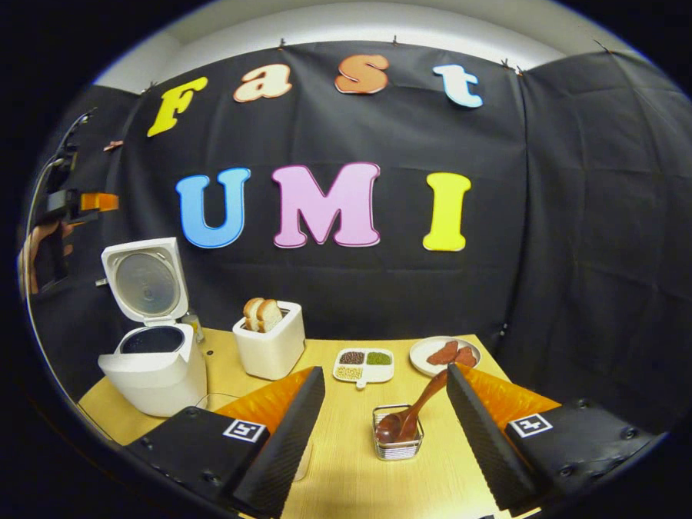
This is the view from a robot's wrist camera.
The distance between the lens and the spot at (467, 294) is 831 millimeters.
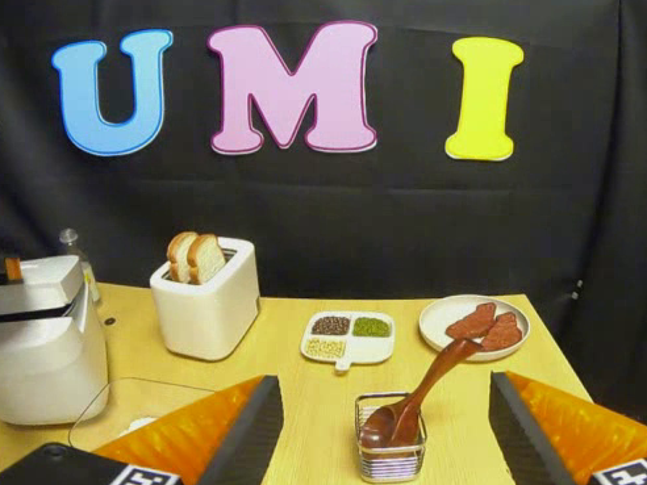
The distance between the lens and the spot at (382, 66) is 784 millimeters.
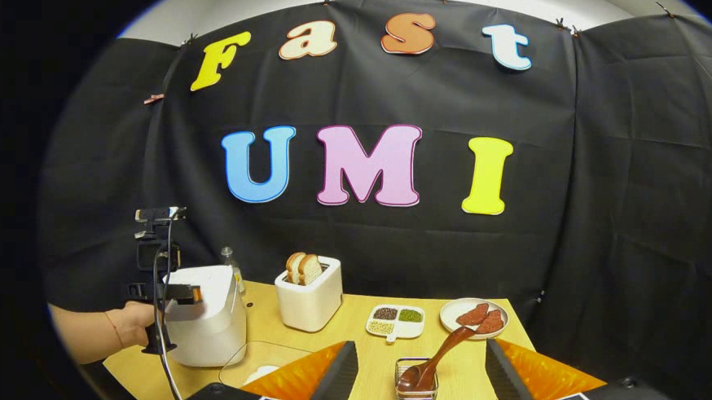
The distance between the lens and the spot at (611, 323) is 426 millimeters.
